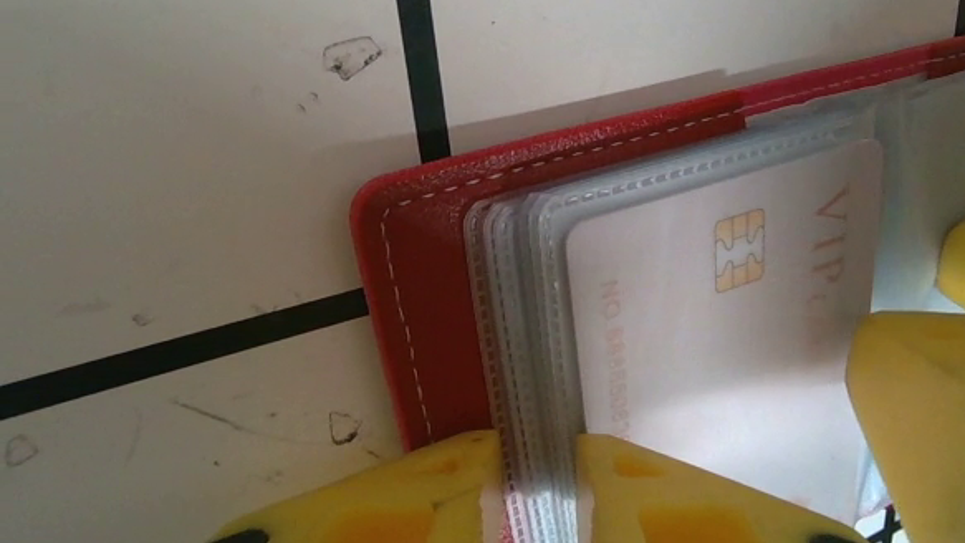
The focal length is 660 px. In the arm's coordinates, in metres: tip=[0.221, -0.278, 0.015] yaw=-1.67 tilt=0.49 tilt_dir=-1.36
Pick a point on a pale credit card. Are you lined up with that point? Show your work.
Pale credit card: at (712, 323)
Going straight down, the gripper lands at: (534, 462)
Offset right in the image ≈ 0.027 m
Offset up in the image ≈ 0.018 m
Image right, in the arm's axes = (cos(yaw), sin(yaw)) = (cos(-1.67), sin(-1.67)) = (-0.099, -0.995)
Image up, in the arm's axes = (-sin(yaw), cos(yaw)) = (0.995, -0.099)
Move = offset right × image right + offset up × image up = 0.027 × (-0.099, -0.995) + 0.018 × (0.995, -0.099) = (0.015, -0.029) m
New position = tip + move = (0.221, -0.278) + (0.015, -0.029) = (0.236, -0.307) m
Length of the move = √(0.015² + (-0.029)²) = 0.033 m
Lined up (within 0.02 m)? 0.033 ≥ 0.02, so no
